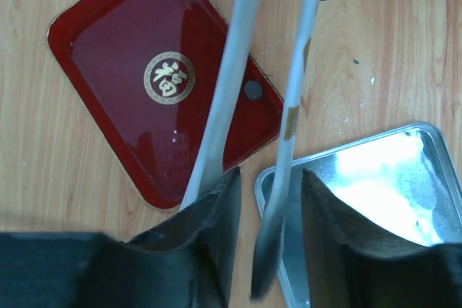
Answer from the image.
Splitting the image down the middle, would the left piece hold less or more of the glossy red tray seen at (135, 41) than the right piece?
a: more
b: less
a
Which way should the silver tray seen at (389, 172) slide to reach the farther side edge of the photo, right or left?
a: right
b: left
b
